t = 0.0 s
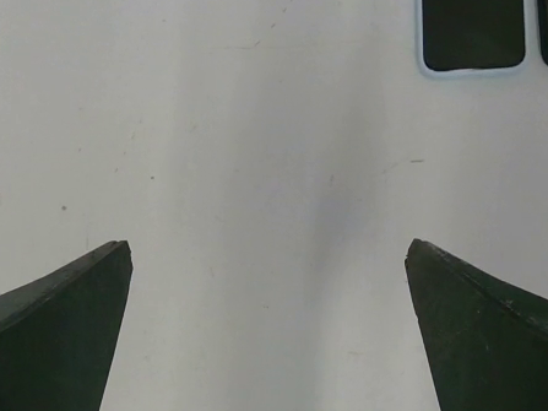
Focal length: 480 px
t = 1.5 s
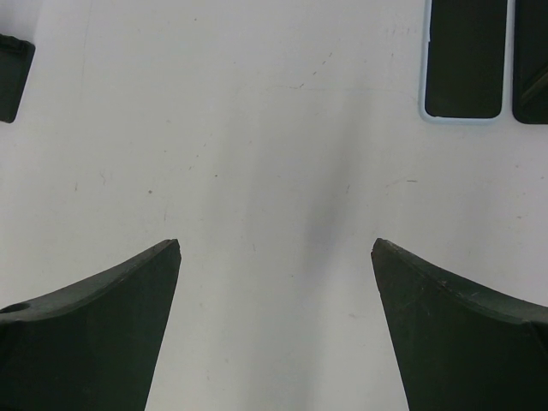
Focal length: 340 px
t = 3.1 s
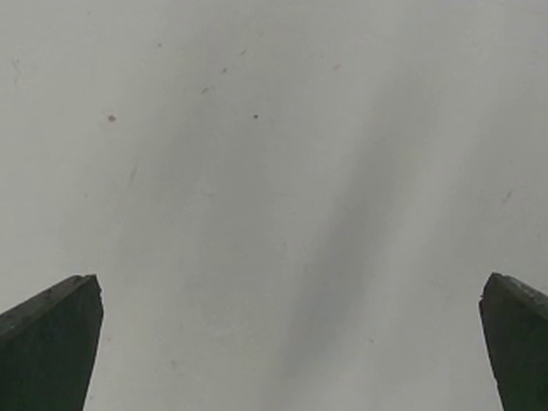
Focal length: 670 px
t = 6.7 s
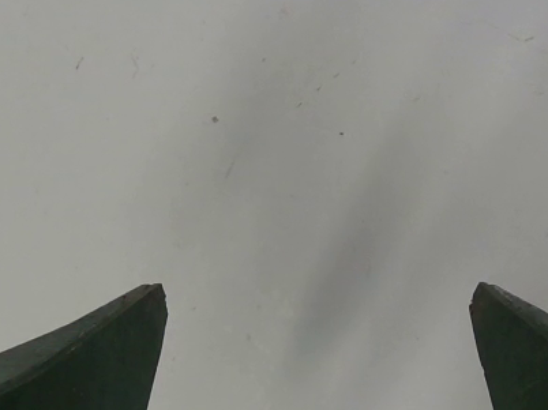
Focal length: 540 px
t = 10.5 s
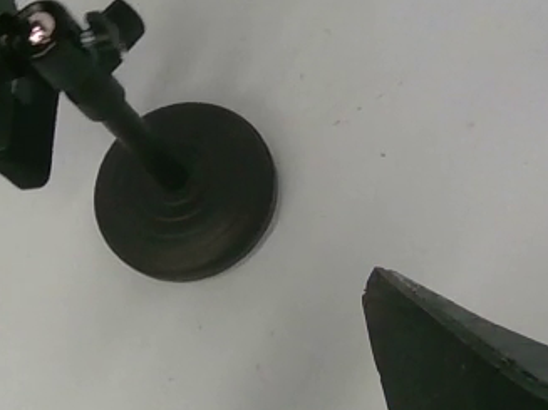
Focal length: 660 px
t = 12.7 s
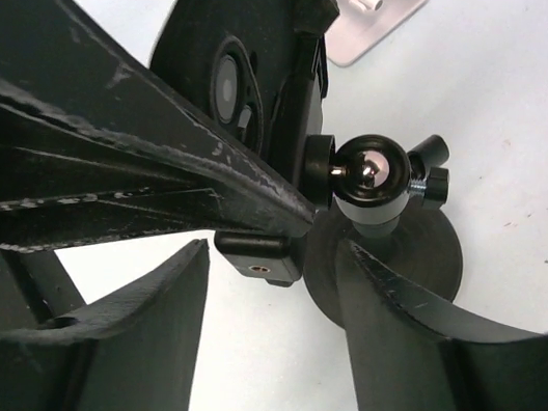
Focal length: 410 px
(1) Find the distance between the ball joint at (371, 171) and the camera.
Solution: 0.136 metres from the camera.
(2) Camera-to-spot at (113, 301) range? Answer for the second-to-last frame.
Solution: Its depth is about 0.382 metres.
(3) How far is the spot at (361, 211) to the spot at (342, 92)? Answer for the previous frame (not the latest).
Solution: That's roughly 0.079 metres.
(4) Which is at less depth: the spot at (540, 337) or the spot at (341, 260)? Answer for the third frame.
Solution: The spot at (540, 337), by the look of it.
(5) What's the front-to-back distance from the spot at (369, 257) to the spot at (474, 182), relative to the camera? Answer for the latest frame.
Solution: It's 0.183 metres farther away.
